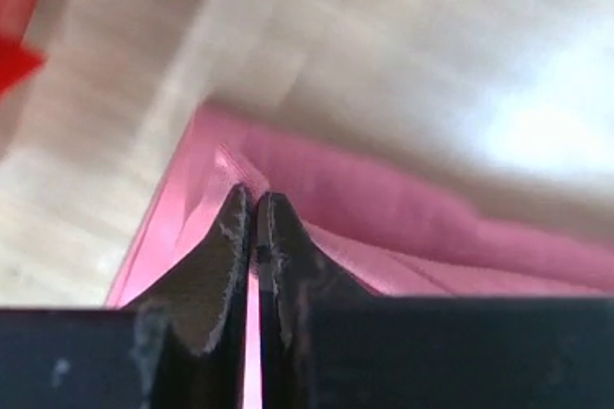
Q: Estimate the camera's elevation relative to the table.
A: 16.7 cm
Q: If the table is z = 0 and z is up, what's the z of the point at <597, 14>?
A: 0.0 cm
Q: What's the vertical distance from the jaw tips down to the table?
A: 3.8 cm
